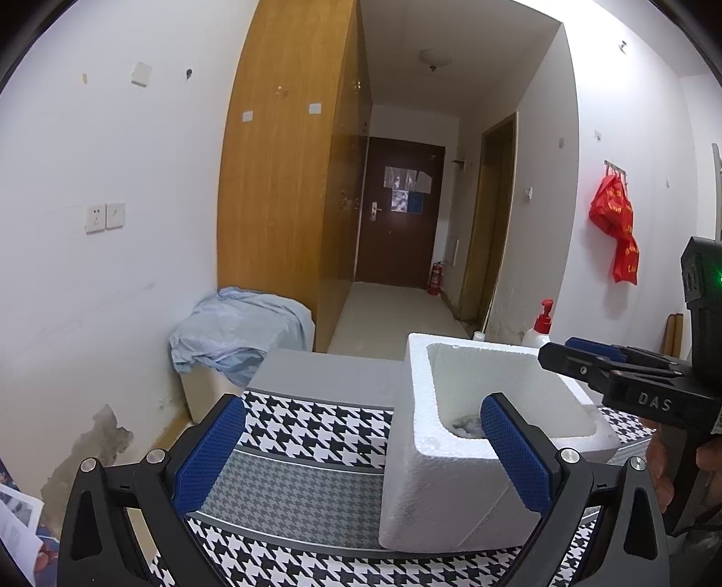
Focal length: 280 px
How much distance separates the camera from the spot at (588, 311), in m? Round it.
1.25
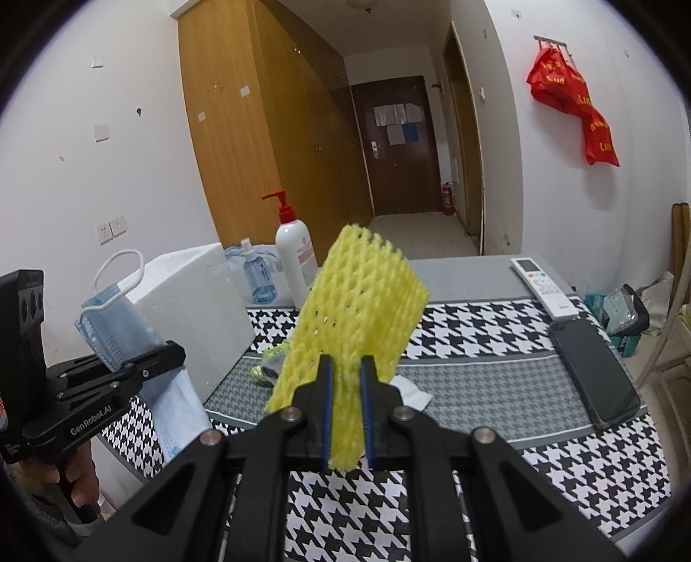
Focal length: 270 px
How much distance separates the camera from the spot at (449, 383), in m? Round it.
0.26
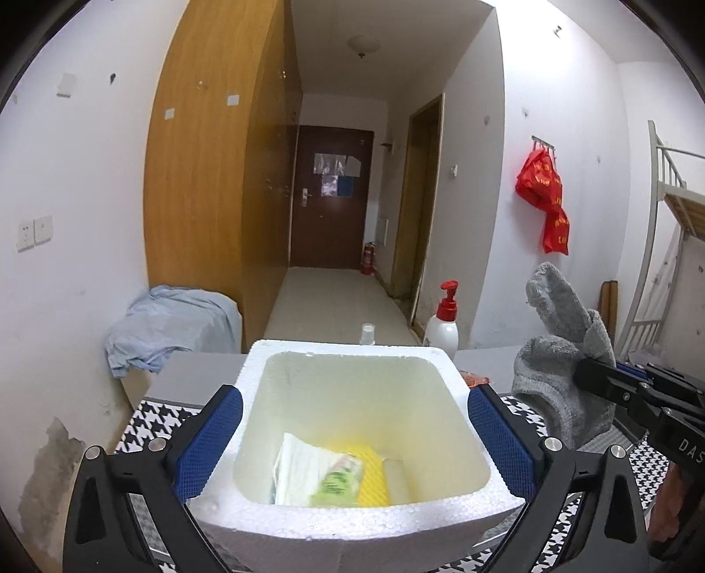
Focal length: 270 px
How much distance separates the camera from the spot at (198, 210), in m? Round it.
1.11
